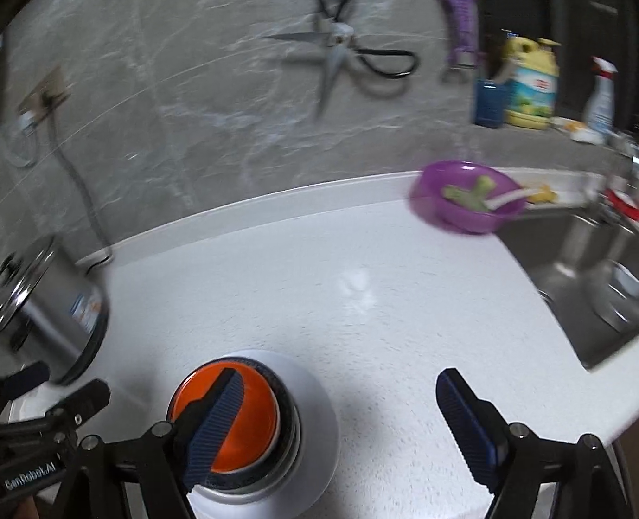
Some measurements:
Q1. From the camera, how far is the surface at (549, 418) (cm)? Roughly is fine. Leave out the unit.
A1. 23

Q2. What depth does the camera see the surface at (290, 223) at (cm)? Roughly is fine. Leave out the unit.
A2. 60

Q3. Estimate the distance between the camera and the surface at (277, 372). I need it in cm. Roughly is fine. Leave out the unit.
A3. 34

Q4. Determine whether the surface at (250, 360) is positioned at a distance of less than 20 cm from the camera.
A4. no

Q5. What's the depth of the surface at (165, 469) in this frame (cm)? Roughly is fine. Leave out the unit.
A5. 5

Q6. Please tell me the depth of the surface at (195, 219) as seen from the camera. I need it in cm. Roughly is fine. Leave out the unit.
A6. 58

Q7. How far is the surface at (277, 372) to the surface at (165, 469) (cm)? Roughly is fine. Leave out the unit.
A7. 30

Q8. Where along the depth axis is the surface at (230, 130), counting from the camera (cm)? Roughly is fine. Leave out the unit.
A8. 48

